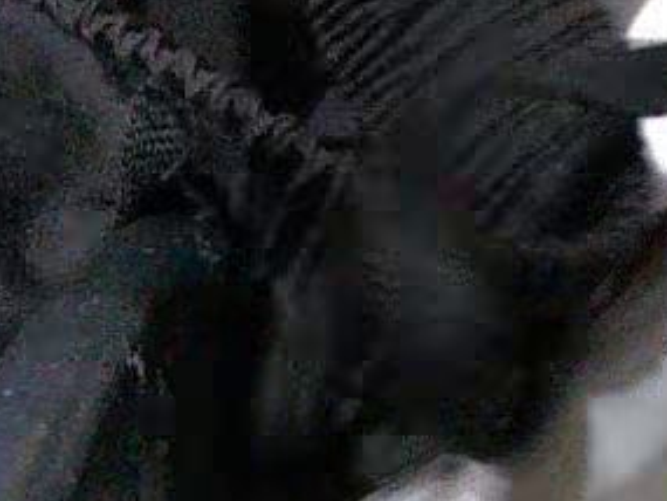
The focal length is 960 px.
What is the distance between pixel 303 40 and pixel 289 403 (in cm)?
4.2

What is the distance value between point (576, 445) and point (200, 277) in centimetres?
4.3

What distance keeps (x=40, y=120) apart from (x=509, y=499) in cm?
6.2

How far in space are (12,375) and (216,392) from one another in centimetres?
2.4

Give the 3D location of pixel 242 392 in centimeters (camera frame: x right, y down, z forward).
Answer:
(-0.9, 1.4, 9.6)

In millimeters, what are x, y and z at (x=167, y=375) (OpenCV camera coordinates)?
(-13, 10, 80)

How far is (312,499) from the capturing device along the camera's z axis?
0.104 m

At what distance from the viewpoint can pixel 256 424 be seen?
0.323 ft

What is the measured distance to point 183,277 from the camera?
0.088 metres

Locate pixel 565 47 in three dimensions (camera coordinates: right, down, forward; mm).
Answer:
(26, -23, 105)

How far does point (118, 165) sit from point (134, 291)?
23 millimetres

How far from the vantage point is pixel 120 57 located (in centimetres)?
9.5

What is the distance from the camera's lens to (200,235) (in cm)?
9.4

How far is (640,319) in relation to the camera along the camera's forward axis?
0.323 ft

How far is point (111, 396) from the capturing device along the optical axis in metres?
0.069

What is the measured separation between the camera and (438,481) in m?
0.100

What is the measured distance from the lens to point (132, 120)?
0.323 ft
